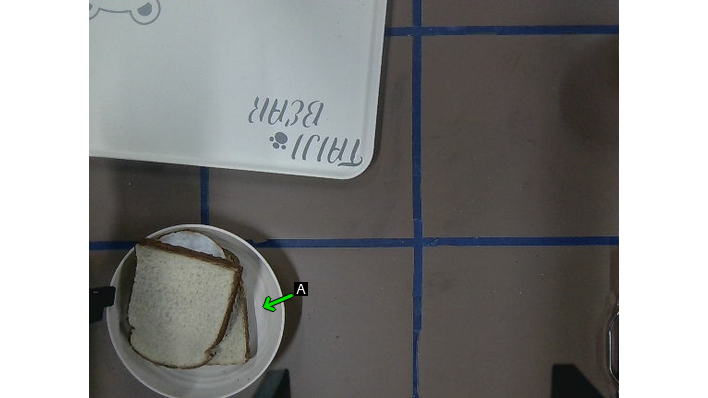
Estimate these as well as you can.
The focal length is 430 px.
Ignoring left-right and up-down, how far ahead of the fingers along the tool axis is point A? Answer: Point A is 323mm ahead.
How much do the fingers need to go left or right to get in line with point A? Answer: About 150mm to the left.
